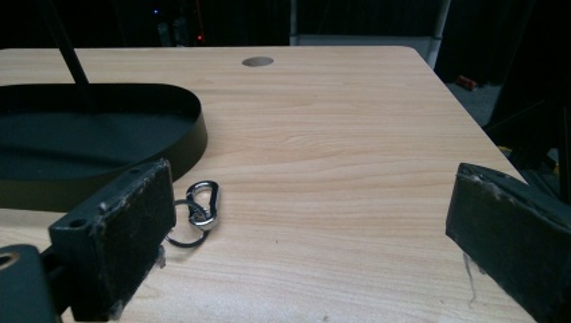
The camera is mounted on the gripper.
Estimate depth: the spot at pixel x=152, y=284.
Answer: 15.4 centimeters
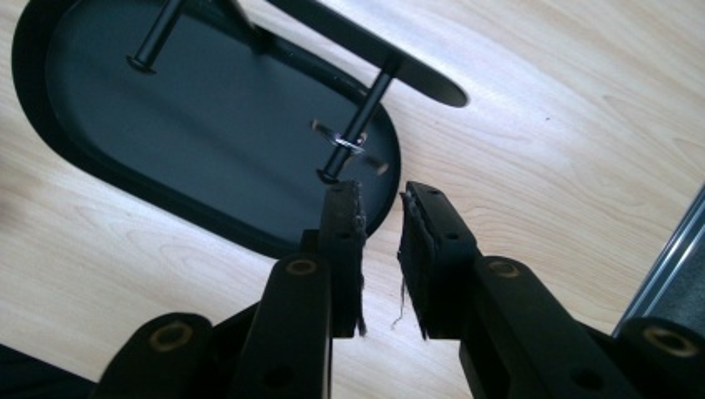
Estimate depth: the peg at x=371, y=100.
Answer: 10.8 centimeters
